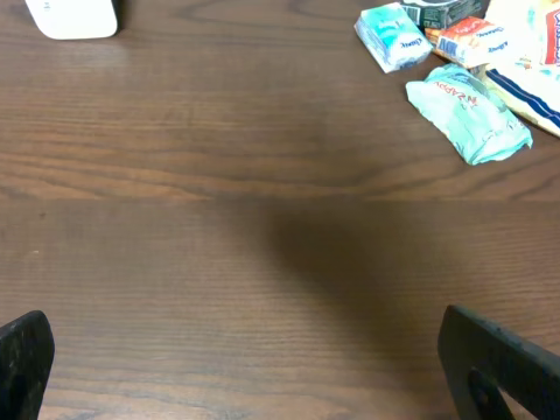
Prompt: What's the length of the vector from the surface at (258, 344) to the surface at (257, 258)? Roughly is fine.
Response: approx. 0.07m

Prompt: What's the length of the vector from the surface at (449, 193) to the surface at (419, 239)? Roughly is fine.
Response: approx. 0.06m

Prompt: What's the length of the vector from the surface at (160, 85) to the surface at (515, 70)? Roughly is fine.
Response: approx. 0.35m

